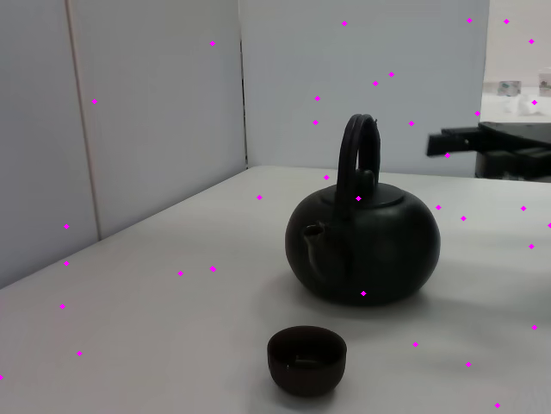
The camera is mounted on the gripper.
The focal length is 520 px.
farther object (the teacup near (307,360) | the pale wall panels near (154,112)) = pale wall panels
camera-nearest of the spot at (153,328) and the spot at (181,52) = spot at (153,328)
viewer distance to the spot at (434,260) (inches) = 17.4
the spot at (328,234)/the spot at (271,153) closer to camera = spot at (328,234)
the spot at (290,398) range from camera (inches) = 13.3
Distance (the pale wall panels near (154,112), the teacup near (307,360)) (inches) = 17.9
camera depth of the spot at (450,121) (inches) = 32.9
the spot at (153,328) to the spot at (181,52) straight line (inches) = 18.1
